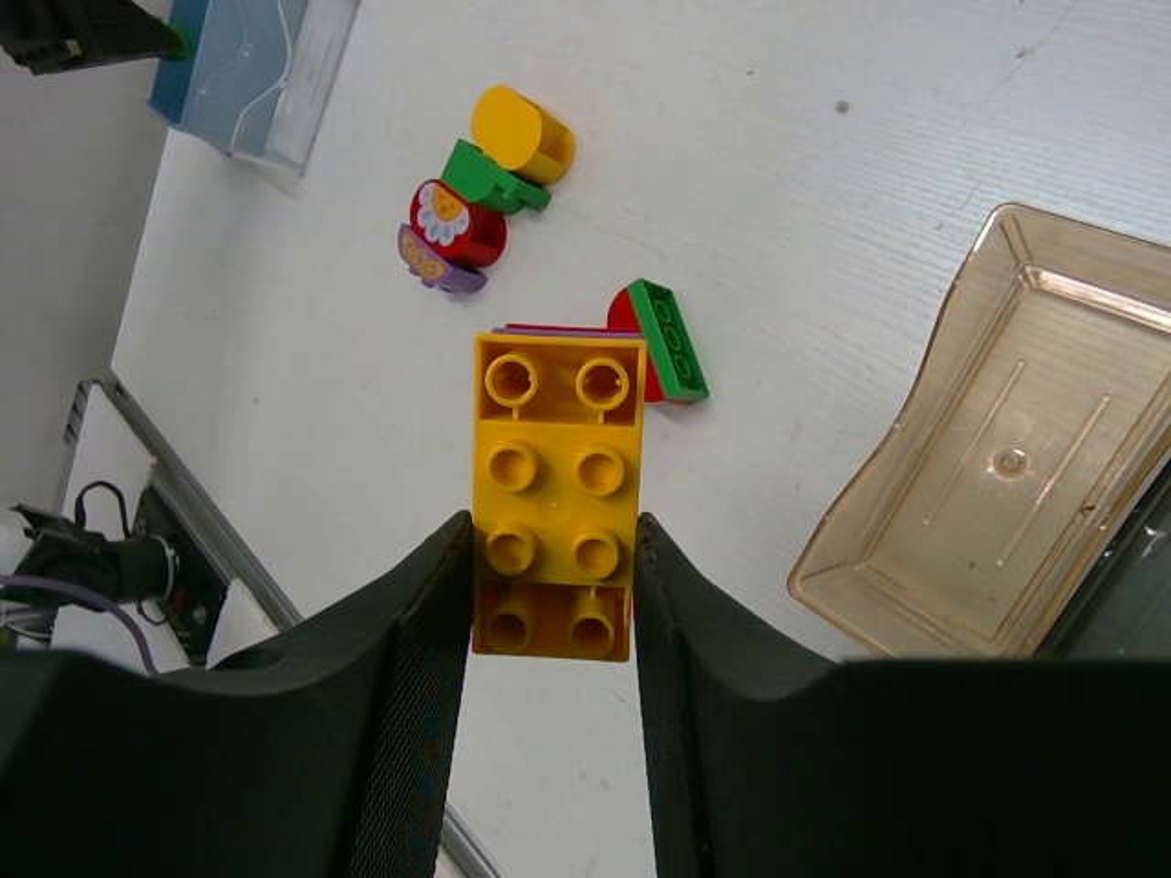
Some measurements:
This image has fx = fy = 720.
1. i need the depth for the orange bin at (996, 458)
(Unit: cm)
It's about 29.6 centimetres away.
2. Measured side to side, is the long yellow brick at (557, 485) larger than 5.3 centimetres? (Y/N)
N.
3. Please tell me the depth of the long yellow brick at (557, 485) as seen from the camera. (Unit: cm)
Its depth is about 13.3 centimetres.
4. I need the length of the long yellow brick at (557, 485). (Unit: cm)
I'd guess 6.2 centimetres.
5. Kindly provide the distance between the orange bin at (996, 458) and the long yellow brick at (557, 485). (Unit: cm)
It comes to 24.0 centimetres.
